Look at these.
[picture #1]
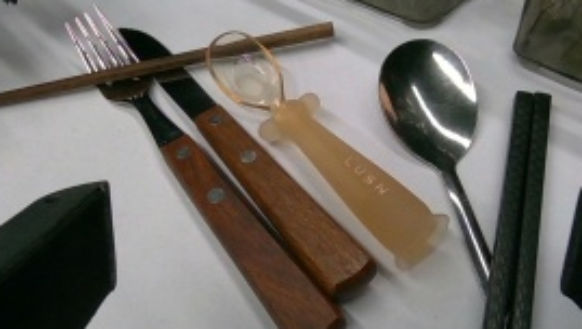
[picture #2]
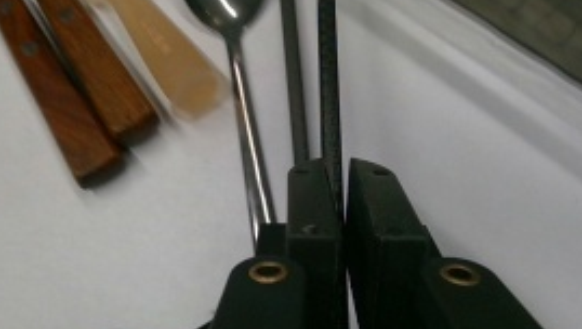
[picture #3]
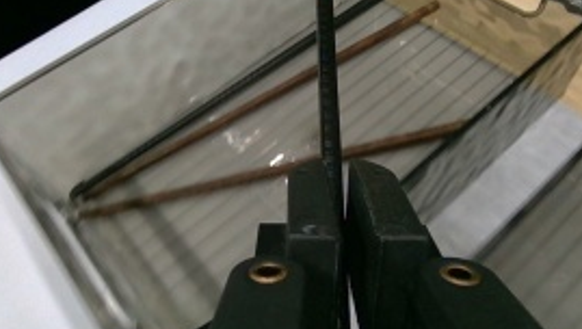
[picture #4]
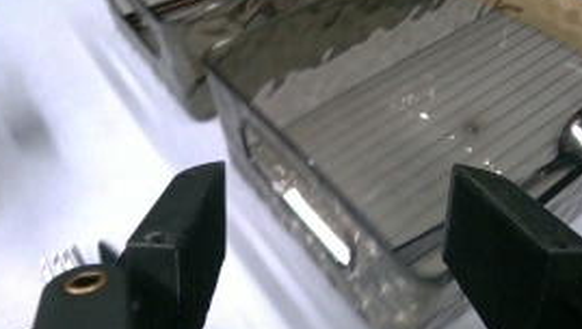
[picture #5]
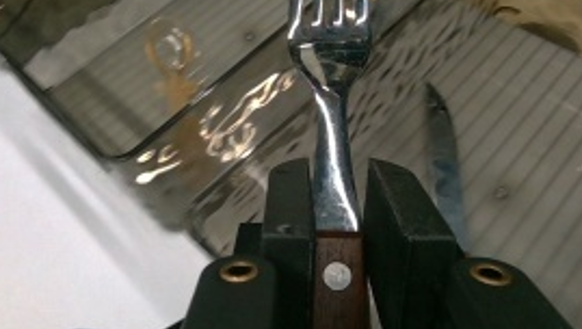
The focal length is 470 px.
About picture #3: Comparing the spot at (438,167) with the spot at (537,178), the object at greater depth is the spot at (537,178).
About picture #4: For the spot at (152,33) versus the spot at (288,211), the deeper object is the spot at (152,33).
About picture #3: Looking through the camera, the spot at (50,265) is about 24.6 cm away.
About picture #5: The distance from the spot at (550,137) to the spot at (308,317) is 23.5 cm.
